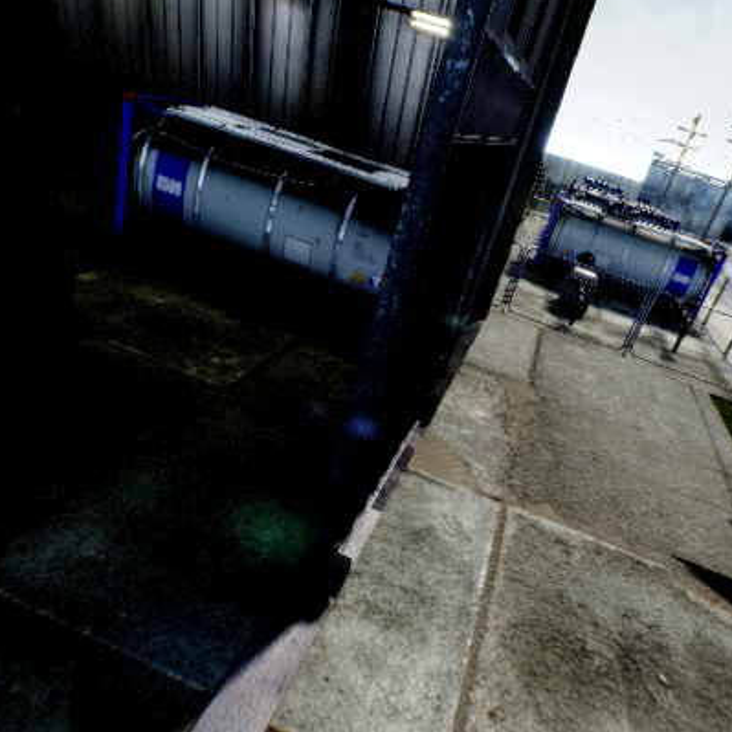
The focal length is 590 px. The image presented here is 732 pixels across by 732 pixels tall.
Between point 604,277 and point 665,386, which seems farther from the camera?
point 604,277

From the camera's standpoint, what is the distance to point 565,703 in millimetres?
5343

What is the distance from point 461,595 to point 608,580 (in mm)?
2099

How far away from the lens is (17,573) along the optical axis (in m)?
5.39

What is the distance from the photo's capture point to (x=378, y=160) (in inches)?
564

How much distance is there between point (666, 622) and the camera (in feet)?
21.6

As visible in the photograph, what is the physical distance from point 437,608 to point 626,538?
11.2 feet

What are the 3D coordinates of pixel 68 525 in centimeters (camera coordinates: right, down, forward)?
(-286, 155, 598)

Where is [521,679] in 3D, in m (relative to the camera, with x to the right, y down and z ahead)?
(1.50, 2.99, 5.48)

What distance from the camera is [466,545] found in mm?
7003

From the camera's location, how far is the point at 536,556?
280 inches

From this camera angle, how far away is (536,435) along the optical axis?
9950mm

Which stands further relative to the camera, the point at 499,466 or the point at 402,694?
the point at 499,466

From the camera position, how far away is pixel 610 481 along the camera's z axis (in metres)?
9.15

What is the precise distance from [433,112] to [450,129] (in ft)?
0.50

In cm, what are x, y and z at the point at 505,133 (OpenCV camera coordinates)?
(167, -276, 684)

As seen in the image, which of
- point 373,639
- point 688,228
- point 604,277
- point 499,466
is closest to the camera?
point 373,639

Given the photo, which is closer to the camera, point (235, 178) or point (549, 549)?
point (549, 549)

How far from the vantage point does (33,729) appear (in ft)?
14.1

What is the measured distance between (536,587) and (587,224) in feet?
64.5

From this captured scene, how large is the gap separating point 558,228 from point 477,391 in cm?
1492

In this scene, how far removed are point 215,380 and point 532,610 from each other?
550cm

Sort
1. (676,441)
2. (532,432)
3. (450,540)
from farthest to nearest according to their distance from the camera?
(676,441) > (532,432) > (450,540)
